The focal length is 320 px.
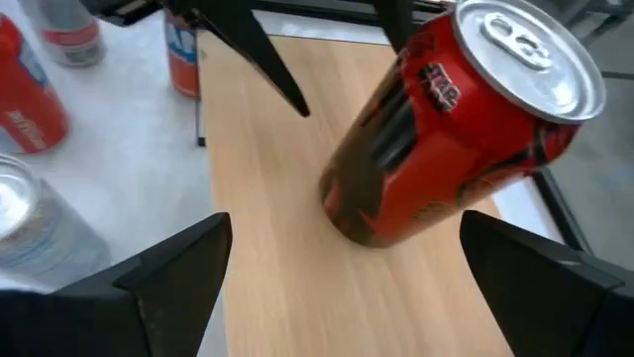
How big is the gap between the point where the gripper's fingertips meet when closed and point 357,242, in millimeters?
80

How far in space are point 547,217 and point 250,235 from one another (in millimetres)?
462

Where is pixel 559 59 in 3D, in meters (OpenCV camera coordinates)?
(0.087, -0.042, 0.114)

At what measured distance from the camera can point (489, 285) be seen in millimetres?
93

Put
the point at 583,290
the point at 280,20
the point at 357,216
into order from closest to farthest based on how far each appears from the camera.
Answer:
the point at 583,290 → the point at 357,216 → the point at 280,20

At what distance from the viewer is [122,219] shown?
29.0 centimetres

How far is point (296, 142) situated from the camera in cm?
20.6

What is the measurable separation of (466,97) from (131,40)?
41.1 cm

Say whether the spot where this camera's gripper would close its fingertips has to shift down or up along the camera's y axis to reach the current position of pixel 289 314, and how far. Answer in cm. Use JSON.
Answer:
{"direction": "down", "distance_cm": 4.9}

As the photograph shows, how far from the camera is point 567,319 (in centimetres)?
6.9

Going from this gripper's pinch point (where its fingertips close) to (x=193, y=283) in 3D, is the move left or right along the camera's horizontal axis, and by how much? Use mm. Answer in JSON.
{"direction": "left", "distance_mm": 41}

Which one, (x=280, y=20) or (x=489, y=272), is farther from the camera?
(x=280, y=20)

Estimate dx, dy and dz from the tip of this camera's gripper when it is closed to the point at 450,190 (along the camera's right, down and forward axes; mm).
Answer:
(43, -13, 20)

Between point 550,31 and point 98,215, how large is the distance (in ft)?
1.116

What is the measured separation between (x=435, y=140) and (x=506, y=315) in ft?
0.196

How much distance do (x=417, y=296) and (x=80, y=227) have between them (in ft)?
0.719

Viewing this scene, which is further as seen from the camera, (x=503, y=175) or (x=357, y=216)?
(x=357, y=216)

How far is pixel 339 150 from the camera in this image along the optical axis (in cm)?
17.4

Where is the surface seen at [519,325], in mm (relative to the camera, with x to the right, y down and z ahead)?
(52, 38, 82)

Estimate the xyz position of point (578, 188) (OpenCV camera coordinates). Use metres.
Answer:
(1.476, 0.060, 1.794)

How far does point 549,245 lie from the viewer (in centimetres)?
8.2

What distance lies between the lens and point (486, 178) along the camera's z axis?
0.390 ft

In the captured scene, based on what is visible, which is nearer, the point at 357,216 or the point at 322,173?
the point at 357,216

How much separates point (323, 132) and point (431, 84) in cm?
11.0

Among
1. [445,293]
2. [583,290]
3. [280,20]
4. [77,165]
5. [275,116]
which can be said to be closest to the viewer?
[583,290]

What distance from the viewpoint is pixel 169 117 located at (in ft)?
1.152

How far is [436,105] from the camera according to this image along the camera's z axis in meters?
0.111
